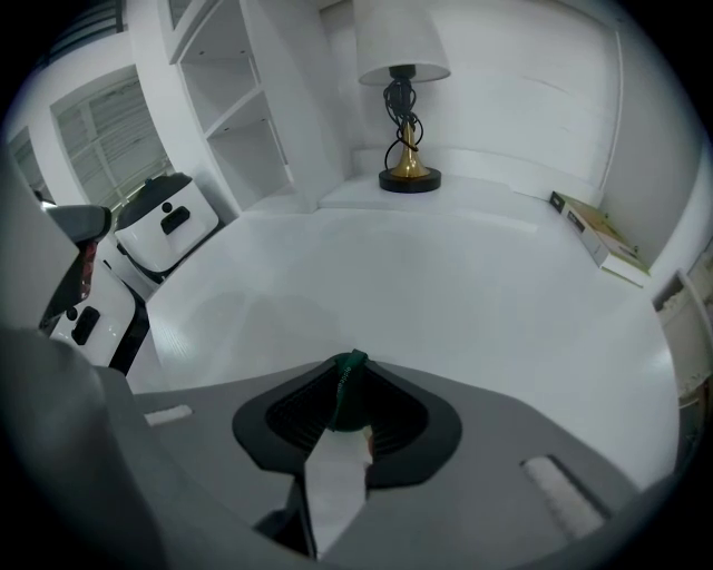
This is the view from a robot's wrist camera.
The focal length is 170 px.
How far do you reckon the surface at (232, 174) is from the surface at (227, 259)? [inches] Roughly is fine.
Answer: 11
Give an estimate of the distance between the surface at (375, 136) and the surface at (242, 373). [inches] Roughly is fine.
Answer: 21
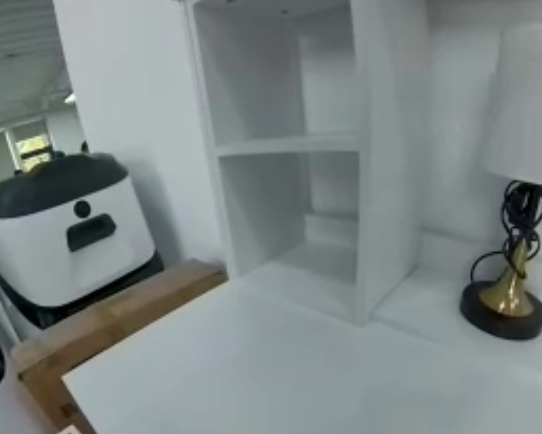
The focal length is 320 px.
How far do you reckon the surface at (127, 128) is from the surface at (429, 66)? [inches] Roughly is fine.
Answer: 44
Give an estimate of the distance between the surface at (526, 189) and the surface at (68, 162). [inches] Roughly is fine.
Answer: 43
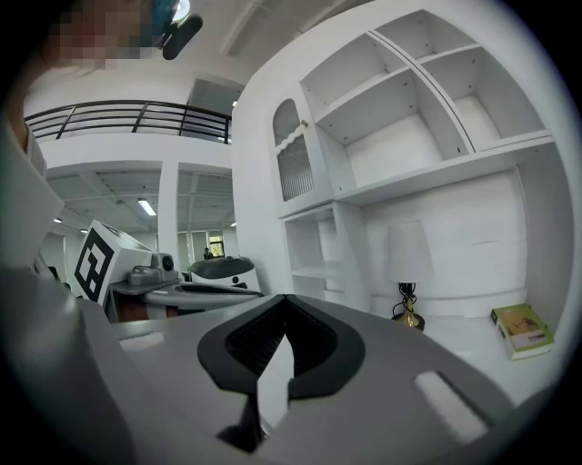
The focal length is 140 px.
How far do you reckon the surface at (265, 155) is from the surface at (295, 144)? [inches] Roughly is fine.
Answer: 30
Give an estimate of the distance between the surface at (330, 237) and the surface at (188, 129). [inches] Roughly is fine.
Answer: 111
